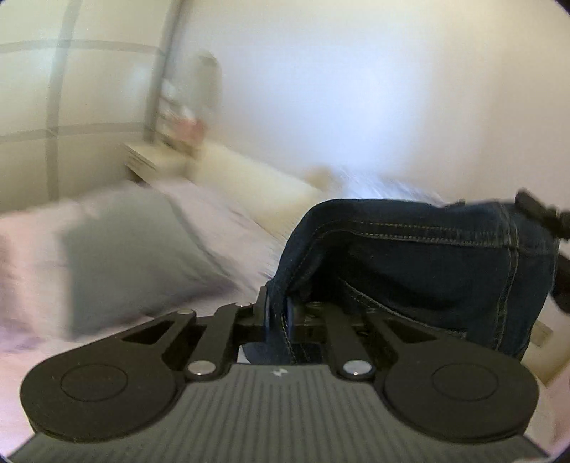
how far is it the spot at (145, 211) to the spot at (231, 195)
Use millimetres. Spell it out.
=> Four hundred twenty-three millimetres.
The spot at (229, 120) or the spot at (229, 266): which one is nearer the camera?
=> The spot at (229, 266).
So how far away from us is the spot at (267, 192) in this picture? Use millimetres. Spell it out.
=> One thousand twenty-four millimetres.
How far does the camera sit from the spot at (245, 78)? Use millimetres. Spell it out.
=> One thousand one hundred seventy-eight millimetres.
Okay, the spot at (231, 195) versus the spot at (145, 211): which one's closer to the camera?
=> The spot at (145, 211).
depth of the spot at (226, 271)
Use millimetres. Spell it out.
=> Six hundred eighty-one millimetres.
